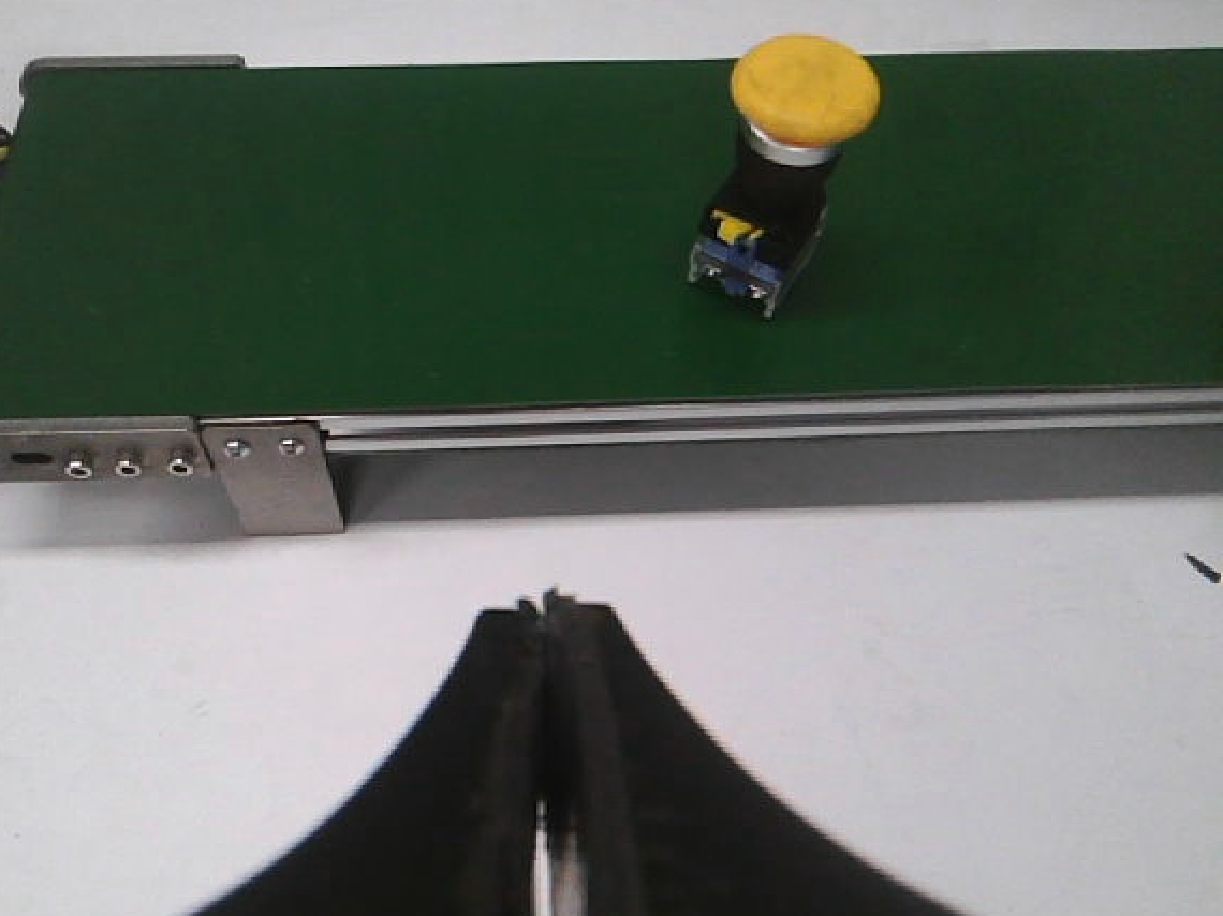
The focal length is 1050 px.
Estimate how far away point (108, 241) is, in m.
0.34
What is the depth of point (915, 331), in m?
0.32
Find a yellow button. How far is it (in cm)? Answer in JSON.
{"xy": [805, 91], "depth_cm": 27.7}
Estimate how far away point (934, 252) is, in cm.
34.1
